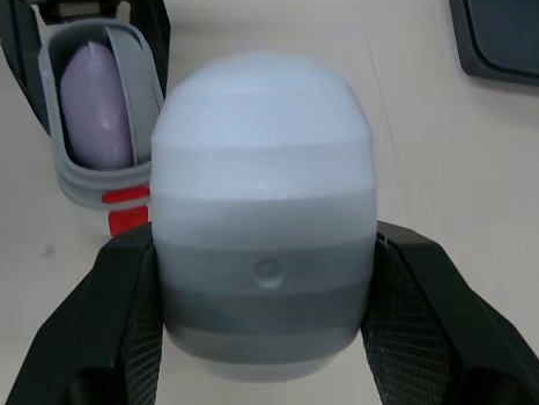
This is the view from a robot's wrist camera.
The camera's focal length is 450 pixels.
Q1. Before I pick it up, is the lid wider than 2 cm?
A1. yes

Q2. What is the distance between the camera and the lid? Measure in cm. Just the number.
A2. 7.7

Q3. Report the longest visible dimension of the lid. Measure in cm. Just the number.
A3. 5.8

